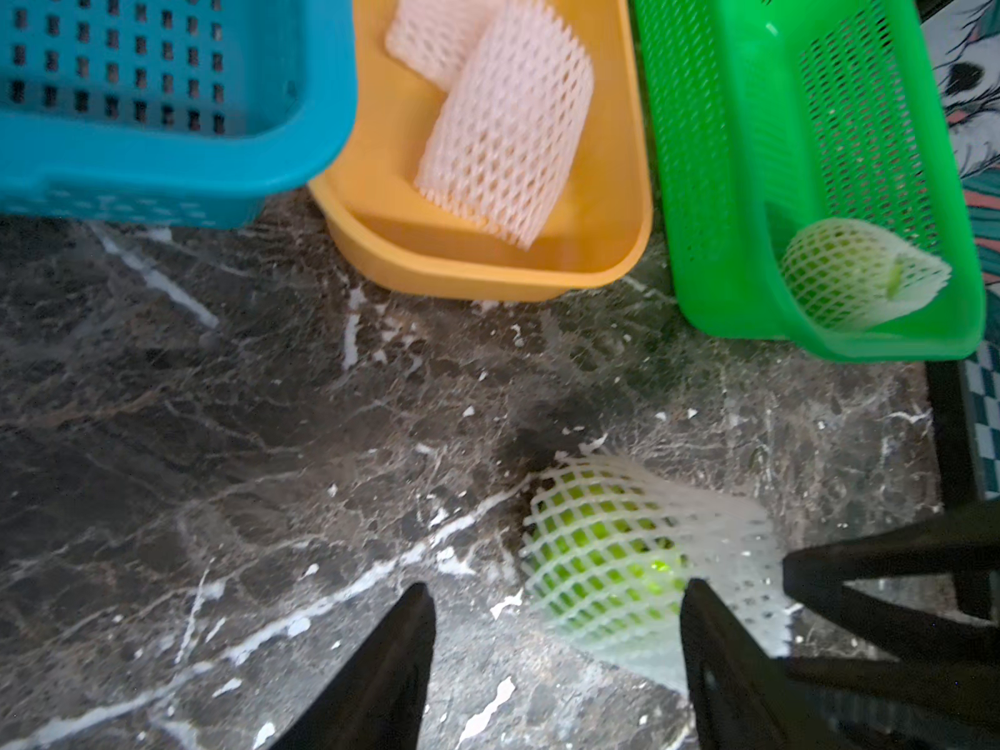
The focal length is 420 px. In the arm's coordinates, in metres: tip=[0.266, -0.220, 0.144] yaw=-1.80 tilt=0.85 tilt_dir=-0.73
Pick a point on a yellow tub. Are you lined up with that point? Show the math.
Yellow tub: at (579, 254)
Where the gripper would land if it went straight down: (429, 536)
Error right in the picture ≈ 0.076 m
Error up in the picture ≈ 0.150 m
Picture right, in the arm's axes = (cos(yaw), sin(yaw)) = (cos(-1.80), sin(-1.80)) = (-0.227, -0.974)
Picture up, in the arm's axes = (-sin(yaw), cos(yaw)) = (0.974, -0.227)
Move = error right × picture right + error up × picture up = 0.076 × (-0.227, -0.974) + 0.150 × (0.974, -0.227) = (0.129, -0.108) m
New position = tip + move = (0.266, -0.220) + (0.129, -0.108) = (0.395, -0.328) m
Distance to move = √(0.129² + (-0.108)²) = 0.168 m
Lined up (within 0.02 m)? 0.168 ≥ 0.02, so no
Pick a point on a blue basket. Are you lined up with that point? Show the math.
Blue basket: at (146, 110)
Where the gripper would land if it went straight down: (429, 536)
Error right in the picture ≈ -0.135 m
Error up in the picture ≈ 0.172 m
Picture right, in the arm's axes = (cos(yaw), sin(yaw)) = (cos(-1.80), sin(-1.80)) = (-0.227, -0.974)
Picture up, in the arm's axes = (-sin(yaw), cos(yaw)) = (0.974, -0.227)
Move = error right × picture right + error up × picture up = -0.135 × (-0.227, -0.974) + 0.172 × (0.974, -0.227) = (0.198, 0.092) m
New position = tip + move = (0.266, -0.220) + (0.198, 0.092) = (0.464, -0.128) m
Distance to move = √(0.198² + 0.092²) = 0.218 m
Lined up (within 0.02 m)? 0.218 ≥ 0.02, so no
